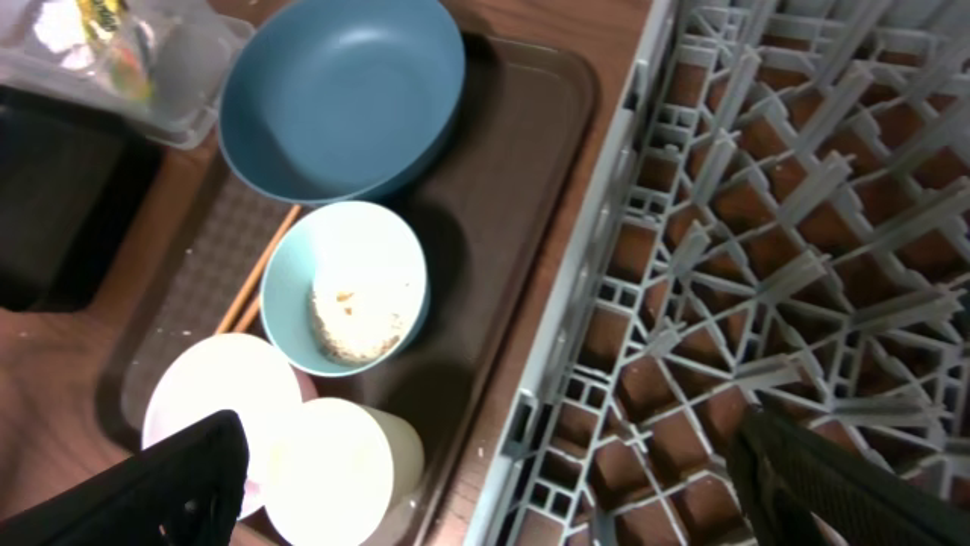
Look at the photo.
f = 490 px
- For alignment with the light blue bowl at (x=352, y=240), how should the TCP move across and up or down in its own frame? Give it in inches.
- left by 3.7 inches, then down by 2.3 inches
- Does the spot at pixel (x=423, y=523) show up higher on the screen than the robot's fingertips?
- no
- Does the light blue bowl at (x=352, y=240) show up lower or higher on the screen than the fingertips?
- higher
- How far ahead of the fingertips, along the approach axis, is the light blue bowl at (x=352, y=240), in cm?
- 26.3 centimeters
